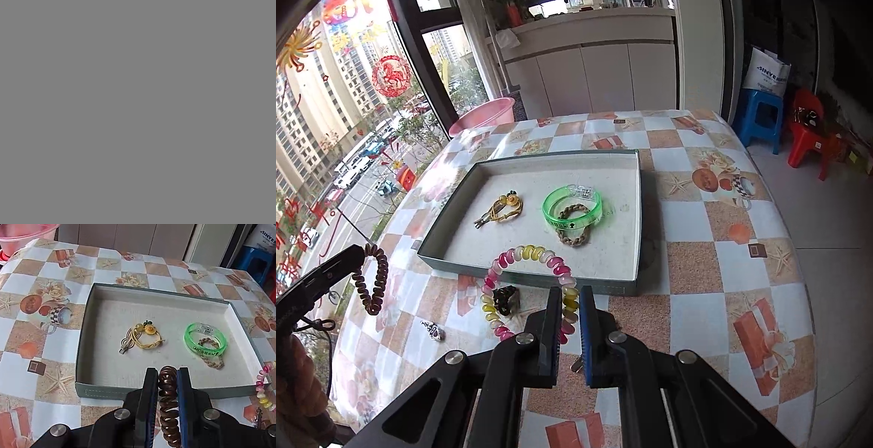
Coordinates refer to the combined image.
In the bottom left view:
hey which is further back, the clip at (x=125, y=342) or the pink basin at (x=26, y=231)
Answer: The pink basin
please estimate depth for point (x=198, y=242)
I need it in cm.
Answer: 138.8 cm
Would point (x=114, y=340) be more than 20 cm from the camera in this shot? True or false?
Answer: True
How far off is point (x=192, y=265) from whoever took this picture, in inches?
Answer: 23.0 in
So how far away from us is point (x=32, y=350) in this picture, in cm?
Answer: 28.3 cm
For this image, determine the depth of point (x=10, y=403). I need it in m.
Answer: 0.221 m
